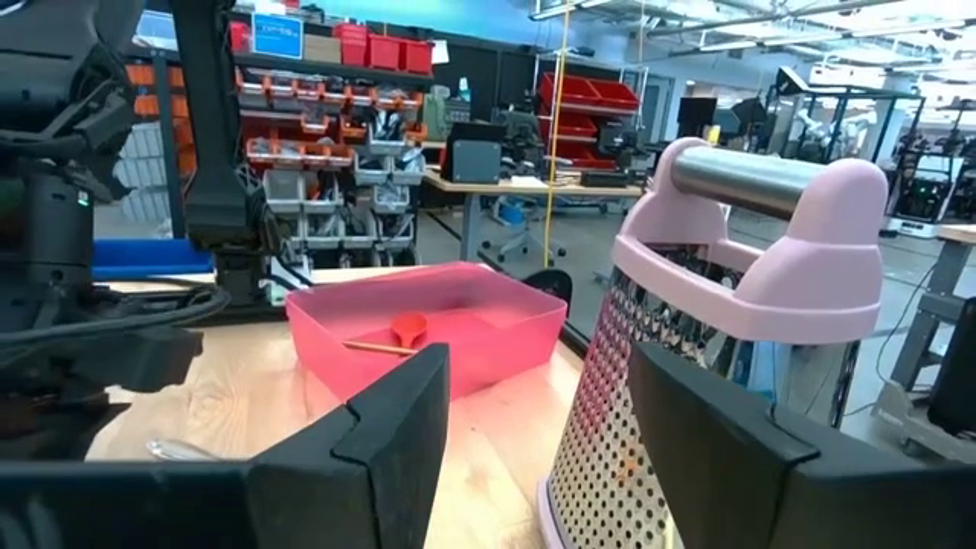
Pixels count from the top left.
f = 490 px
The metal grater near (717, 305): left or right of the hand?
right
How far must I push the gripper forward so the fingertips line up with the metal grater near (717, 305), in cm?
7.2
